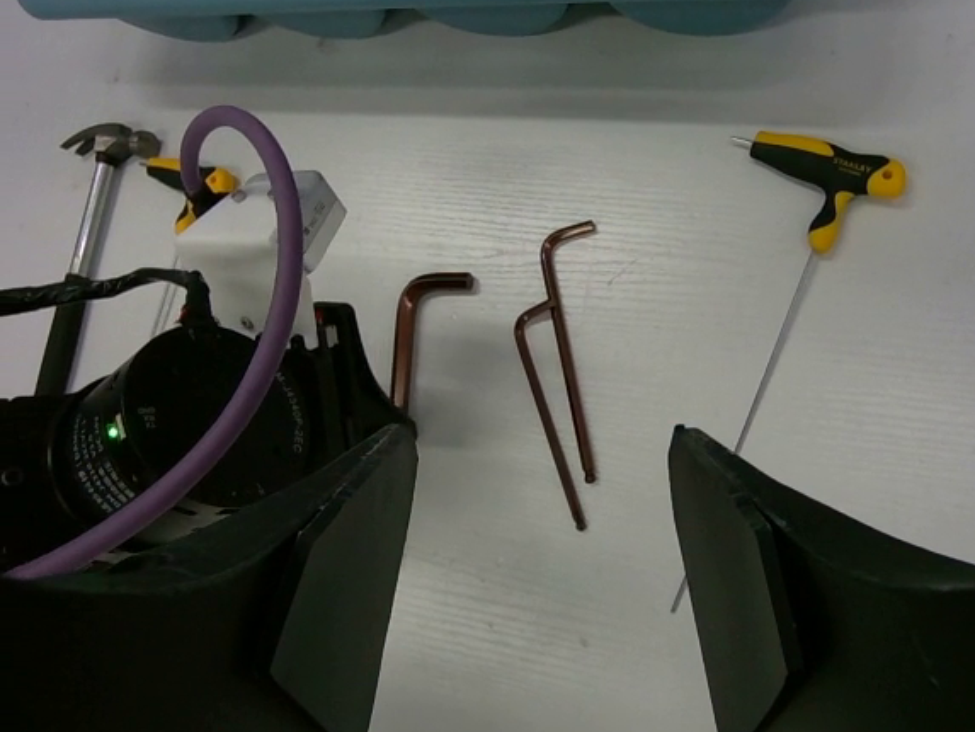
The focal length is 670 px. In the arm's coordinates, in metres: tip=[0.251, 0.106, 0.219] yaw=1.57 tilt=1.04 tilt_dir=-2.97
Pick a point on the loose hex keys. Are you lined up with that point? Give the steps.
Loose hex keys: at (565, 349)
Spot straight below the gripper: (666, 447)
Offset right in the image ≈ -0.053 m
Offset up in the image ≈ 0.055 m
Image right, in the arm's axes = (cos(yaw), sin(yaw)) = (cos(1.57), sin(1.57)) = (0.001, 1.000)
Image up, in the arm's axes = (-sin(yaw), cos(yaw)) = (-1.000, 0.001)
Move = offset right * image right + offset up * image up = -0.053 * (0.001, 1.000) + 0.055 * (-1.000, 0.001) = (-0.055, -0.053) m
New position = tip + move = (0.251, 0.106) + (-0.055, -0.053) = (0.196, 0.053) m
Length of the move = sqrt((-0.055)^2 + (-0.053)^2) = 0.076 m
Lined up (within 0.02 m)? 0.076 >= 0.02, so no
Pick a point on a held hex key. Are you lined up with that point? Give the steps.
Held hex key: at (405, 336)
Spot straight below the gripper: (666, 447)
Offset right in the image ≈ -0.152 m
Offset up in the image ≈ 0.068 m
Image right, in the arm's axes = (cos(yaw), sin(yaw)) = (cos(1.57), sin(1.57)) = (0.001, 1.000)
Image up, in the arm's axes = (-sin(yaw), cos(yaw)) = (-1.000, 0.001)
Move = offset right * image right + offset up * image up = -0.152 * (0.001, 1.000) + 0.068 * (-1.000, 0.001) = (-0.068, -0.152) m
New position = tip + move = (0.251, 0.106) + (-0.068, -0.152) = (0.183, -0.046) m
Length of the move = sqrt((-0.068)^2 + (-0.152)^2) = 0.167 m
Lined up (within 0.02 m)? 0.167 >= 0.02, so no
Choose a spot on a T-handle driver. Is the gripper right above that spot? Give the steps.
T-handle driver: at (826, 179)
Spot straight below the gripper: (666, 447)
Offset right in the image ≈ 0.088 m
Offset up in the image ≈ 0.133 m
Image right, in the arm's axes = (cos(yaw), sin(yaw)) = (cos(1.57), sin(1.57)) = (0.001, 1.000)
Image up, in the arm's axes = (-sin(yaw), cos(yaw)) = (-1.000, 0.001)
Move = offset right * image right + offset up * image up = 0.088 * (0.001, 1.000) + 0.133 * (-1.000, 0.001) = (-0.133, 0.088) m
New position = tip + move = (0.251, 0.106) + (-0.133, 0.088) = (0.118, 0.194) m
Length of the move = sqrt((-0.133)^2 + 0.088^2) = 0.159 m
Lined up (within 0.02 m)? 0.159 >= 0.02, so no
